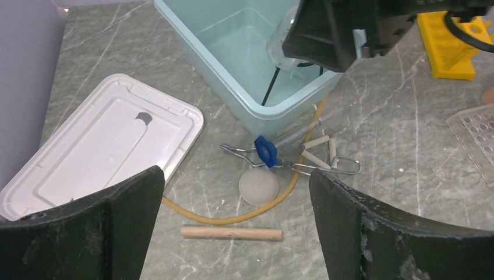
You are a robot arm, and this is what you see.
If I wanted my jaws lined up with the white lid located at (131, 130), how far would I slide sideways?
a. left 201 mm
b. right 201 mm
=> a
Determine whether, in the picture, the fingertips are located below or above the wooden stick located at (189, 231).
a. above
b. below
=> a
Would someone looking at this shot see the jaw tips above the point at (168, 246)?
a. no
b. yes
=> b
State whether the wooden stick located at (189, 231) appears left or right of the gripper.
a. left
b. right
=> a
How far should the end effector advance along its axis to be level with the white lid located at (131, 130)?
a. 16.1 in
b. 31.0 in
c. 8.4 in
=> c
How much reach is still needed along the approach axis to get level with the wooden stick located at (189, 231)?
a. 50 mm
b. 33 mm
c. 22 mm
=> a
